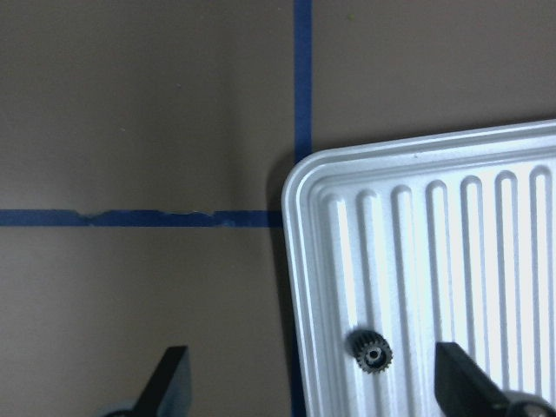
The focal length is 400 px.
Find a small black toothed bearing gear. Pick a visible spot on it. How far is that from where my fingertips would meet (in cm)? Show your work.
Where the fingertips would meet: at (309, 355), depth ≈ 16.0 cm
Small black toothed bearing gear: at (371, 349), depth ≈ 24.0 cm
Forward = object depth - fingertip depth = 24.0 - 16.0 = 8.0 cm
Right of the fingertips ≈ 4.3 cm
Down from the fingertips ≈ 2.5 cm
Straight-line distance = √(forward² + right² + down²) = √(8.0² + 4.3² + 2.5²) = 9.4 cm
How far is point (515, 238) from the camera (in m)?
0.241
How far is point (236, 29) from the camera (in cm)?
22.4
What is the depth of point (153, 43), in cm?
22.5
